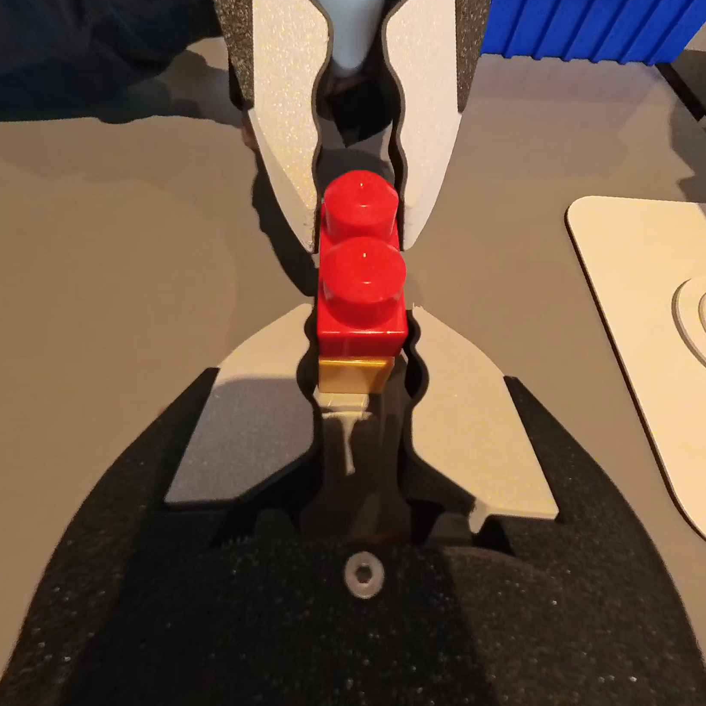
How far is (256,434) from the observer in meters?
0.077

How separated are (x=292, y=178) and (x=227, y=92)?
21.6 cm

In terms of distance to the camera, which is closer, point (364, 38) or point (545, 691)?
point (545, 691)

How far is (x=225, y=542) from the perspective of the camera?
0.209 ft

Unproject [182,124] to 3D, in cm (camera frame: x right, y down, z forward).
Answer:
(-12.6, -17.0, 25.0)

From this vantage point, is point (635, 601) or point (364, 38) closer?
point (635, 601)

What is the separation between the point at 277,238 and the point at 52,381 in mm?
135

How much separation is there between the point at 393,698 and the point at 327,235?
0.407 feet

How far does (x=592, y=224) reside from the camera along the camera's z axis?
0.233 metres

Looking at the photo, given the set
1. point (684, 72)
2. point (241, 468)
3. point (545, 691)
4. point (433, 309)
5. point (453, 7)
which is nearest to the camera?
point (545, 691)

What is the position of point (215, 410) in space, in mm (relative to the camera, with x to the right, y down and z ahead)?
(-32, 13, 82)

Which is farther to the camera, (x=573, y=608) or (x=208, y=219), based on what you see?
(x=208, y=219)

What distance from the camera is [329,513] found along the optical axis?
154 mm

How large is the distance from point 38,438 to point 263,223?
15.6 cm

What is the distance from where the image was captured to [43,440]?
158 millimetres

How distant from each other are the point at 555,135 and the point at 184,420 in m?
0.350

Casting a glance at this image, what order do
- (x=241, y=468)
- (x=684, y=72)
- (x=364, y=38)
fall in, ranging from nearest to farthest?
(x=241, y=468) < (x=364, y=38) < (x=684, y=72)

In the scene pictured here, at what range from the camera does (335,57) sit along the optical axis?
0.480 feet

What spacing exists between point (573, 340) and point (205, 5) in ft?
0.939

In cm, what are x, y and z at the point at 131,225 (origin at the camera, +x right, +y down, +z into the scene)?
(-13.4, -7.7, 20.8)

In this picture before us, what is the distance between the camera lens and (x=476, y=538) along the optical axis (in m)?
0.068

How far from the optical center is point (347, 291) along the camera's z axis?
0.103 metres

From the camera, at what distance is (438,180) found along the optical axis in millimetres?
138
